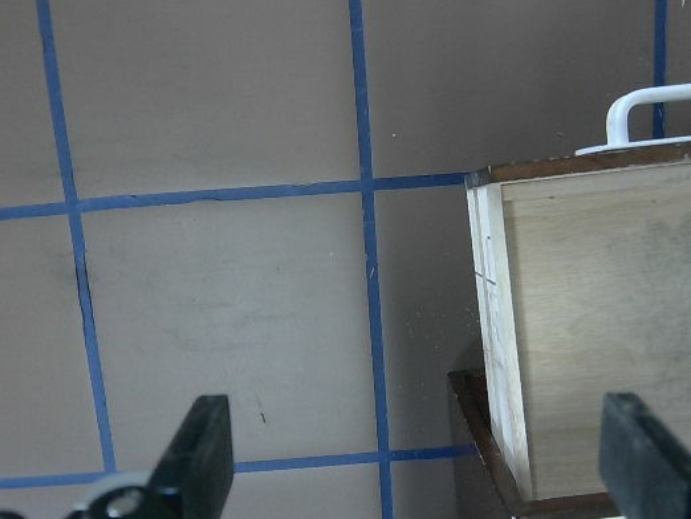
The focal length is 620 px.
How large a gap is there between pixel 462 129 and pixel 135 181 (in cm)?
26.6

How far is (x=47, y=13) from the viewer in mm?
484

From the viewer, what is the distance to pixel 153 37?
0.49m

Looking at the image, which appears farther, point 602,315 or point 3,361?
point 3,361

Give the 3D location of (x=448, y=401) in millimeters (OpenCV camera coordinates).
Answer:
(89, 122, 532)

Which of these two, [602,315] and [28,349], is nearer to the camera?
[602,315]

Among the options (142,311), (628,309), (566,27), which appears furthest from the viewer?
(142,311)

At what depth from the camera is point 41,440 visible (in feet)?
1.79

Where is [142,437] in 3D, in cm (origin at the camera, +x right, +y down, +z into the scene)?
(-17.4, 15.3, 54.3)

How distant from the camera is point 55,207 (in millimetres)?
509

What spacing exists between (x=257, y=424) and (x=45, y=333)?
192 millimetres

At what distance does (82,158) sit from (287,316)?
0.678ft

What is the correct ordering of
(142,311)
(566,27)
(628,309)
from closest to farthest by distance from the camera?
(628,309) → (566,27) → (142,311)

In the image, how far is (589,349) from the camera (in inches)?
15.72

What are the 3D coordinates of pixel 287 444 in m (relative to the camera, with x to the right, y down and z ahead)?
(-0.050, 0.160, 0.542)

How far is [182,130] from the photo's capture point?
1.633 ft

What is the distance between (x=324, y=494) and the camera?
0.55 metres

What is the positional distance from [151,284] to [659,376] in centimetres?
38.9

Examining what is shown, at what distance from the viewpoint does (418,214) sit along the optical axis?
1.664 feet

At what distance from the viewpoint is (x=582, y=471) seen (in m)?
0.41

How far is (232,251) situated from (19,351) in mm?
199

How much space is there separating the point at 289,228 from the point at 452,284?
0.14 metres
